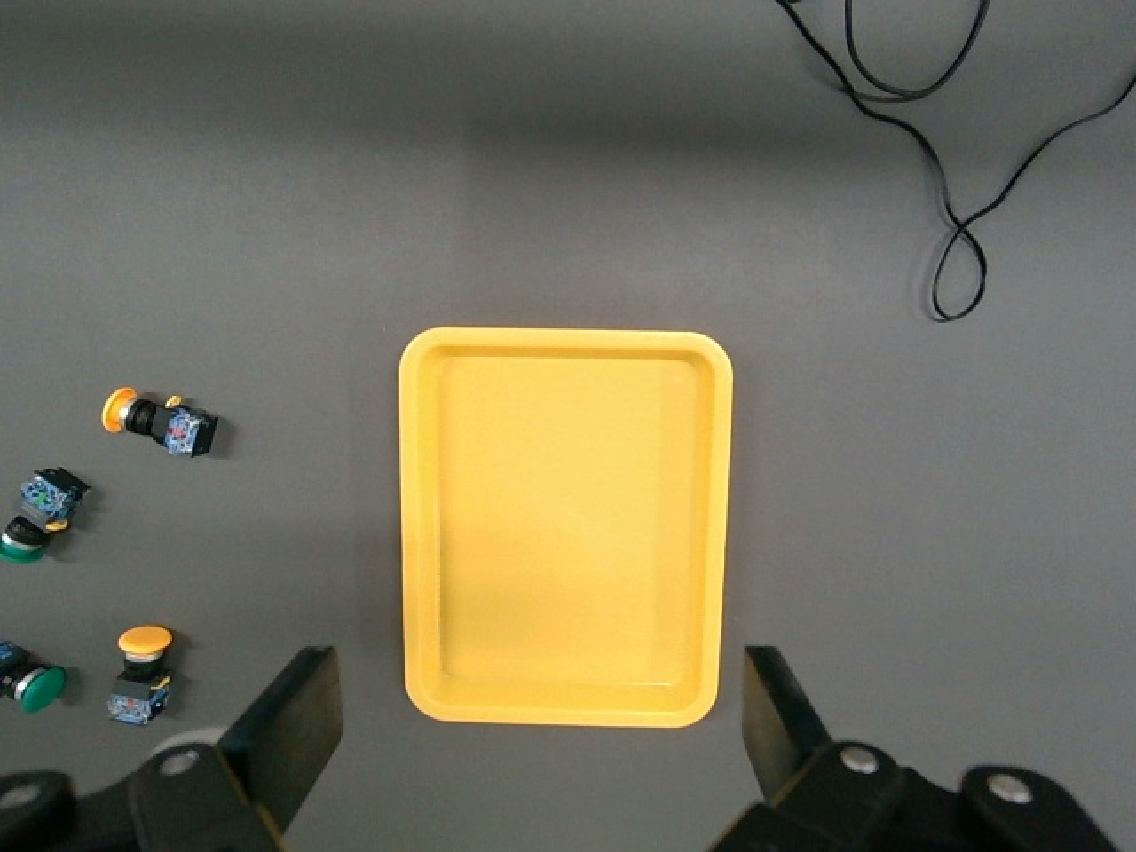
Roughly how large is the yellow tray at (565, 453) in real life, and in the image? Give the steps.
Real size: about 33.5 cm
Edge pixels: (556, 722), (567, 330)
Size in pixels = sqrt((567 - 556)^2 + (722 - 330)^2) = 392 px
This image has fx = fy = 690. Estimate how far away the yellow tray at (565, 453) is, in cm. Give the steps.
Distance from the camera = focal length * real size / size in pixels = 690 * 33.5 / 392 = 59.0 cm
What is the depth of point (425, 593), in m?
0.58
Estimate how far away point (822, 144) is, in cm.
54.6
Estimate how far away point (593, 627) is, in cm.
60.0
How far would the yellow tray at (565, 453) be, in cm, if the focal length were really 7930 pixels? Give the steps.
Distance from the camera = focal length * real size / size in pixels = 7930 * 33.5 / 392 = 677.7 cm
